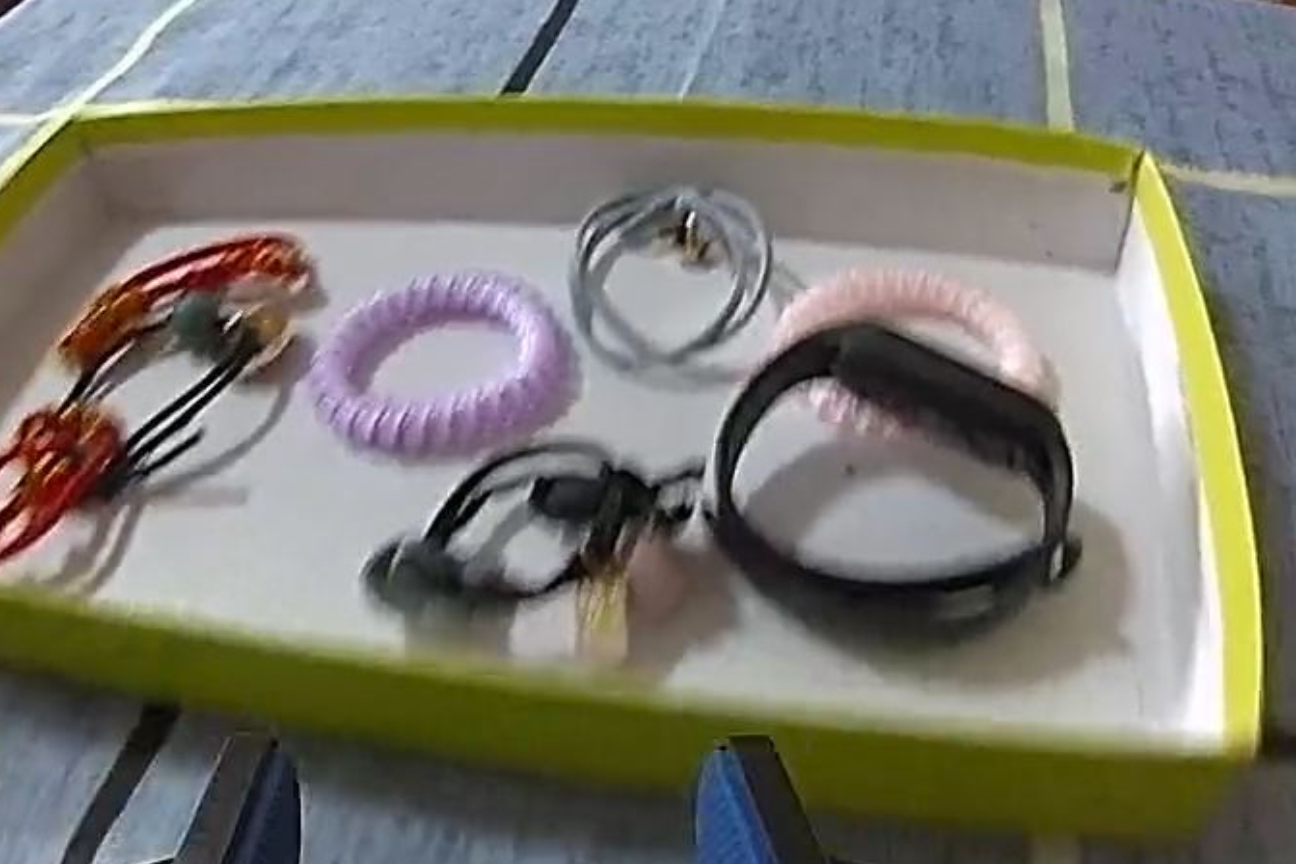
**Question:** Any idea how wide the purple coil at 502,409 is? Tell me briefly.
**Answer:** Around 2.2 inches across.

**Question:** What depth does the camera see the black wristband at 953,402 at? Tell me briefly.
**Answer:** 7.7 inches or so.

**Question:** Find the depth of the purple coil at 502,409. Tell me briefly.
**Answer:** Depth: 9.3 inches.

